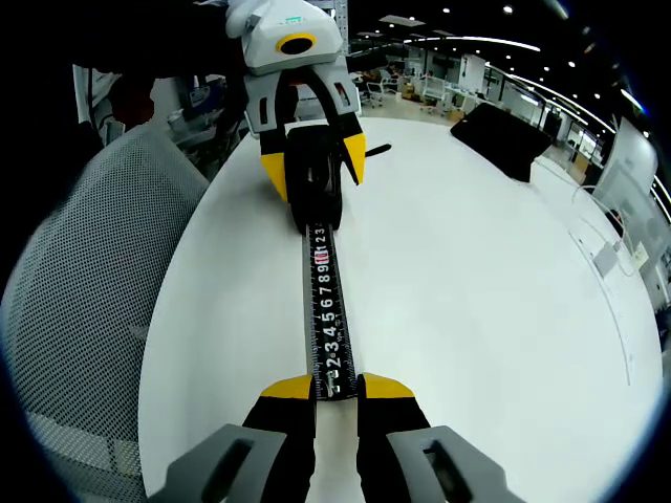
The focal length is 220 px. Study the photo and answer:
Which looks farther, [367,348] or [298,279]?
[298,279]

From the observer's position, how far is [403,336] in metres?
0.14

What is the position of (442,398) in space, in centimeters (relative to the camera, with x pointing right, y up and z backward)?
(6.9, -8.6, -11.3)

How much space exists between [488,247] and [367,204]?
135 millimetres

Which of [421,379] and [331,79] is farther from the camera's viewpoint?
[331,79]

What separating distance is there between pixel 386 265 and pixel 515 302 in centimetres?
12.6

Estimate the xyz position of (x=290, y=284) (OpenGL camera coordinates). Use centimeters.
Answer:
(-3.5, -1.5, -17.0)

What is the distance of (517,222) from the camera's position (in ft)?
0.69

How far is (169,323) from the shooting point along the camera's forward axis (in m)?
0.15

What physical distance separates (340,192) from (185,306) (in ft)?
0.55

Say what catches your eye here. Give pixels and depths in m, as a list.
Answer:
- black tape measure case [314, 178]: 0.171 m

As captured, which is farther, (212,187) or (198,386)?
(212,187)

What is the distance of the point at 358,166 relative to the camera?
18.8 cm

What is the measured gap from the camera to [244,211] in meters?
0.23

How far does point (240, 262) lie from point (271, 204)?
0.08 metres

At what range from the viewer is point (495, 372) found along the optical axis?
0.385 feet

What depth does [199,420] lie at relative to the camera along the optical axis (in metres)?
0.10

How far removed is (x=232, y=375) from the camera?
12.6cm
